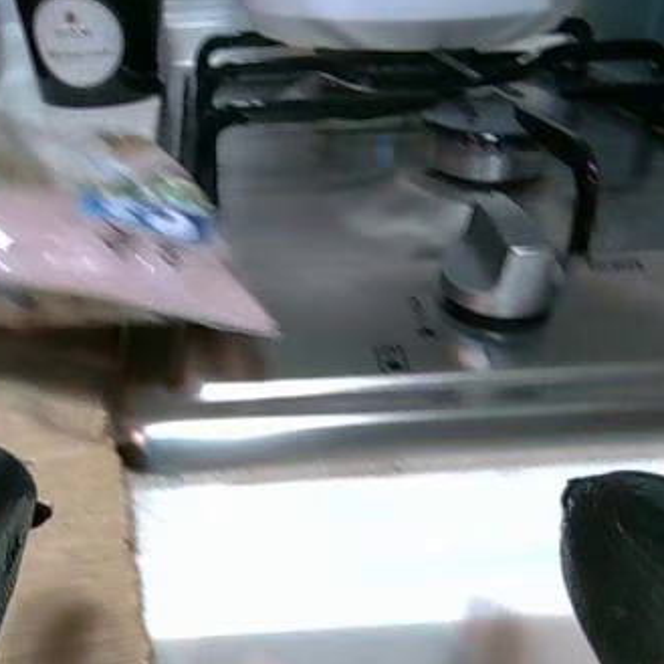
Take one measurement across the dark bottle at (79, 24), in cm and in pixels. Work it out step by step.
Actual size ≈ 8.6 cm
Edges: (23, 24), (160, 24)
Size in pixels = 160 − 23 = 137 px
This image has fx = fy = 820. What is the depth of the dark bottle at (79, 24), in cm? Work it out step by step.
Depth = focal length × actual size ÷ size in pixels = 820 × 8.6 ÷ 137 = 51.5 cm
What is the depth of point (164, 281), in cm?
18.3
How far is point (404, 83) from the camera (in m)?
0.427
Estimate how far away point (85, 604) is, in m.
0.156
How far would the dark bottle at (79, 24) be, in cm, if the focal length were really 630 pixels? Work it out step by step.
Depth = focal length × actual size ÷ size in pixels = 630 × 8.6 ÷ 137 = 39.5 cm
